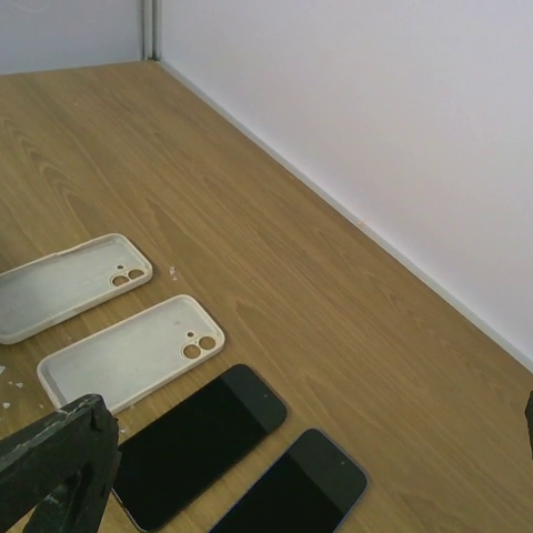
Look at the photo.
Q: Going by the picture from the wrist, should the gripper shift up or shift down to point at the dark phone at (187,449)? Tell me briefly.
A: Down in the wrist-cam view.
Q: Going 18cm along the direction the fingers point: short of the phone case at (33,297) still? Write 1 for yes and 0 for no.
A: 1
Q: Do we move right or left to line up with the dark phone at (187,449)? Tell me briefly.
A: Left!
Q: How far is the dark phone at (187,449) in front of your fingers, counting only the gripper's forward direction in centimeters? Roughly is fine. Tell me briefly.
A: Around 18cm to go.
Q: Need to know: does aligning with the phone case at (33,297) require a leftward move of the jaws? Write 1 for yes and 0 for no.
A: 1
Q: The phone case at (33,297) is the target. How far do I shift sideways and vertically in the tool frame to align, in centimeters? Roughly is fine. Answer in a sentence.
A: Move 27cm to the left and 13cm down.
